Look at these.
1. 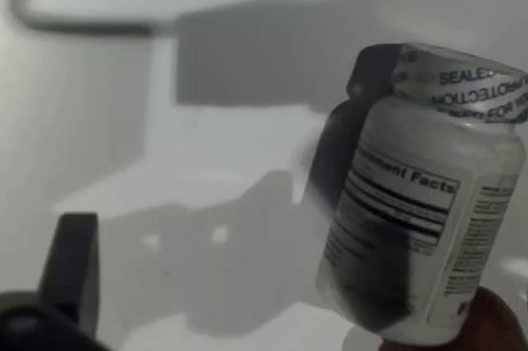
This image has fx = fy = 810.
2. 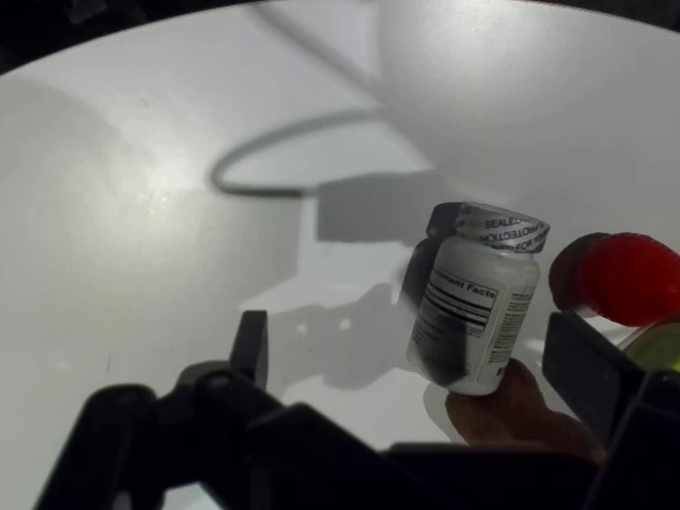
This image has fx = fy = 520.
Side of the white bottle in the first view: right.
